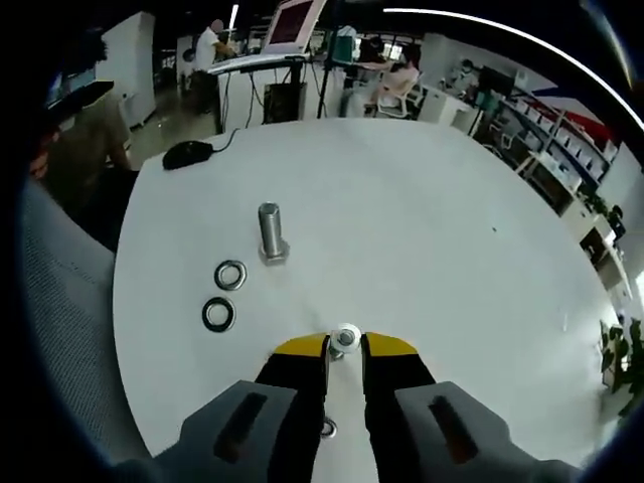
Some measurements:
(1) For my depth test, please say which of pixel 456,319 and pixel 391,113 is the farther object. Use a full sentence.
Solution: Measured from the camera, the farther of pixel 456,319 and pixel 391,113 is pixel 391,113.
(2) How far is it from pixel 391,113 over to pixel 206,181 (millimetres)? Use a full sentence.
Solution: Taking depth into account, pixel 391,113 and pixel 206,181 are 2062 millimetres apart.
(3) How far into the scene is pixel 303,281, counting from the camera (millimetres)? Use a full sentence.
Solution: From the viewpoint of this photo, pixel 303,281 is 208 millimetres away.
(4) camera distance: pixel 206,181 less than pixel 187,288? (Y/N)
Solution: N.
